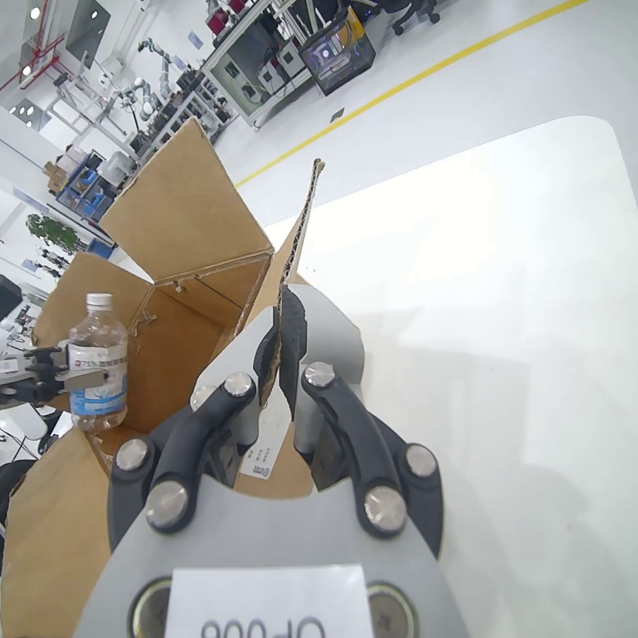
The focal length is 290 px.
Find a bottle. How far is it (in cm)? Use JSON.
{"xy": [99, 338], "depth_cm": 37.3}
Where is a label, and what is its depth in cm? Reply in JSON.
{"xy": [102, 399], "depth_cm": 37.2}
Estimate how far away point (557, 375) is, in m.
0.202
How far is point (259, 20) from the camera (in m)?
2.886
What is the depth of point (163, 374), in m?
0.474
